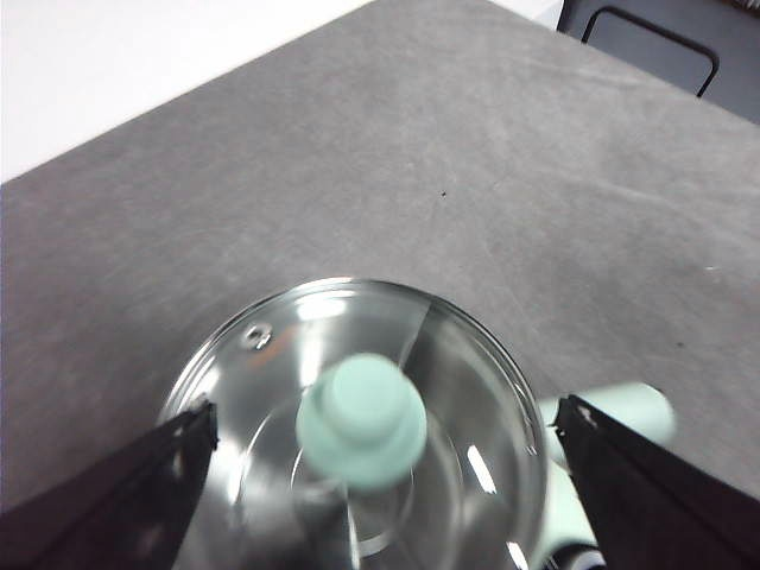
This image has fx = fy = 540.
the lid @ x=358, y=416 lateral position vs fingertips ... 1.2 cm left
the lid @ x=358, y=416 depth along approach from the jaw tips ... 5.5 cm
